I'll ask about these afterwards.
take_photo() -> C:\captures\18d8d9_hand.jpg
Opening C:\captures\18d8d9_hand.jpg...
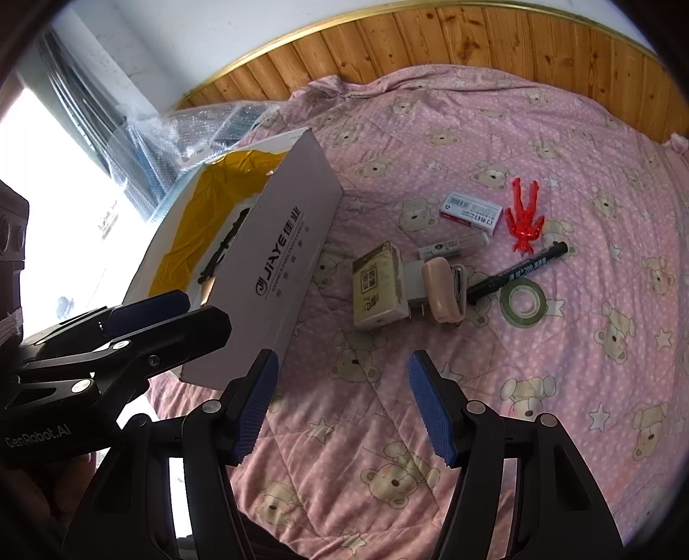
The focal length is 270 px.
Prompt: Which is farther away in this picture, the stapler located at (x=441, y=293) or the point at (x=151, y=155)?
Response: The point at (x=151, y=155) is farther.

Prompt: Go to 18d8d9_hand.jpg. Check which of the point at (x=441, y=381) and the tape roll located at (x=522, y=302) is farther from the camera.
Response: The tape roll located at (x=522, y=302) is the farther one.

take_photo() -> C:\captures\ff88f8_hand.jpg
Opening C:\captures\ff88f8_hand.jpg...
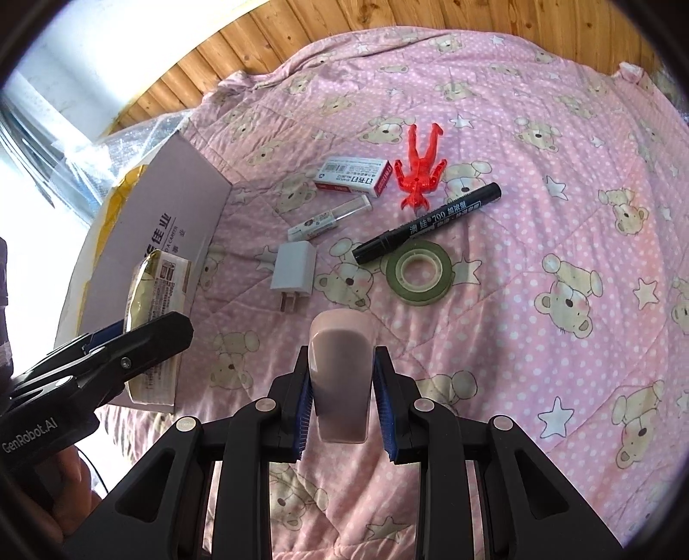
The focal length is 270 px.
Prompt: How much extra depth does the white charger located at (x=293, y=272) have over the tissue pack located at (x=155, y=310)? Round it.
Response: By about 11 centimetres.

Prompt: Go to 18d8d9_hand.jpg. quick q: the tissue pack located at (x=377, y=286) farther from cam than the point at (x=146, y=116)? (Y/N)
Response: N.

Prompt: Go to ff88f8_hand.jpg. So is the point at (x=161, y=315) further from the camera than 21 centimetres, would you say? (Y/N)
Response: N.

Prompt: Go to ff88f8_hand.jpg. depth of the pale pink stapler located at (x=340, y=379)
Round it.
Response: Roughly 9 centimetres from the viewpoint.

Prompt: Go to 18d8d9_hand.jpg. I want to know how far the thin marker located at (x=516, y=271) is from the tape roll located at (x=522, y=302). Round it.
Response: About 3 centimetres.

